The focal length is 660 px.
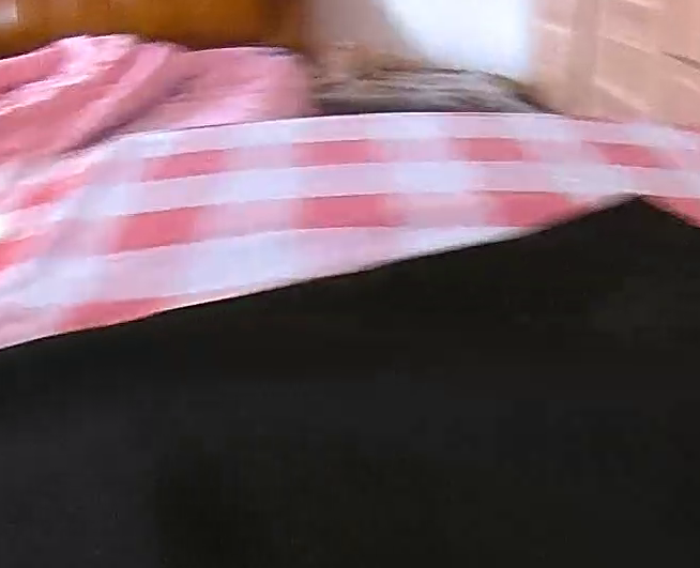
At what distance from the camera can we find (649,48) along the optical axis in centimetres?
113.3

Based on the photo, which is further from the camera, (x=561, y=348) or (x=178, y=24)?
(x=178, y=24)

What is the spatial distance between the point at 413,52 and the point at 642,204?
5.361 feet

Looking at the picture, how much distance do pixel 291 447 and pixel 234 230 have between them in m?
0.193

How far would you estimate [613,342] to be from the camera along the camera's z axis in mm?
257

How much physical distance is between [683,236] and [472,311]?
0.414ft

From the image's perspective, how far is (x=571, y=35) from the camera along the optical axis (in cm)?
150.3

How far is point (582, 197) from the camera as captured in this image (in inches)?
16.46

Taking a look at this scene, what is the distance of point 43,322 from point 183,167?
0.207m

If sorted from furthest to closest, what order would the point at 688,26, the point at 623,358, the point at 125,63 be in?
the point at 125,63 > the point at 688,26 > the point at 623,358

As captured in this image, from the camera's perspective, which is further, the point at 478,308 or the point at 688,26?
the point at 688,26

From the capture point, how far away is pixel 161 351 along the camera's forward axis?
26.8 centimetres

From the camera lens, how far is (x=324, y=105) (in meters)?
1.484

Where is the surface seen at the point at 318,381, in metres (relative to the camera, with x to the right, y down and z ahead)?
(-0.012, 0.037, 0.249)

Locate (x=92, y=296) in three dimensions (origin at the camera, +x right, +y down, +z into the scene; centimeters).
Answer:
(-13.5, 0.3, 32.9)

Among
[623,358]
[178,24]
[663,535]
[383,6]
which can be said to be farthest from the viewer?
[383,6]

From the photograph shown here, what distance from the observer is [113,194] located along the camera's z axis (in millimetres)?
452

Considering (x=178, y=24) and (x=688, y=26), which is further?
(x=178, y=24)

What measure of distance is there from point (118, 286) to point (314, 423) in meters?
0.163

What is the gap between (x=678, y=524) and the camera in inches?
7.06

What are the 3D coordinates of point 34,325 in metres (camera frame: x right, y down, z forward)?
(-0.160, 0.016, 0.308)

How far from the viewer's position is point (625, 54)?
122.9 centimetres

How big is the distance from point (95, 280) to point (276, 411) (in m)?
0.164
